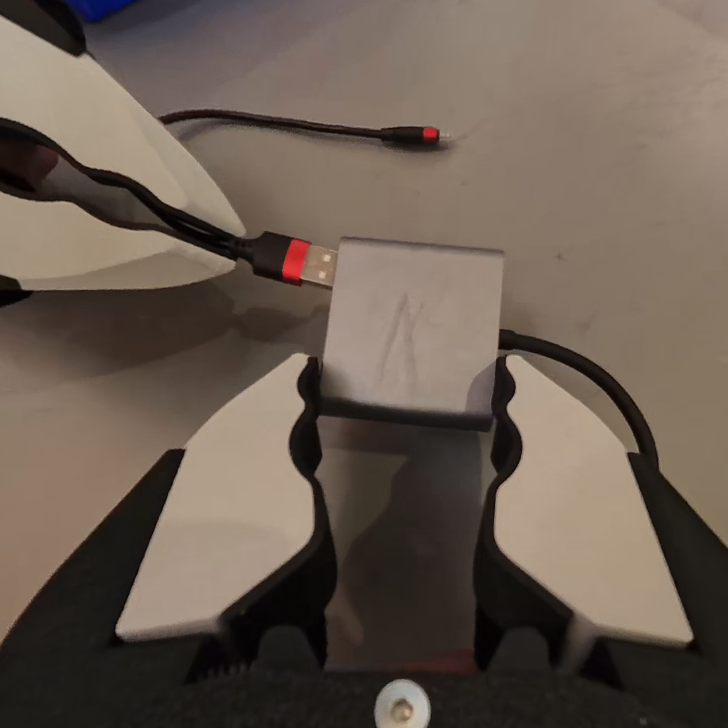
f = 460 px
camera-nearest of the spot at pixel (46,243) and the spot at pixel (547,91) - The spot at pixel (46,243).
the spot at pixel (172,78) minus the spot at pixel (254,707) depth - 8.2 inches.
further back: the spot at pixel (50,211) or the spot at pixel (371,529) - The spot at pixel (371,529).
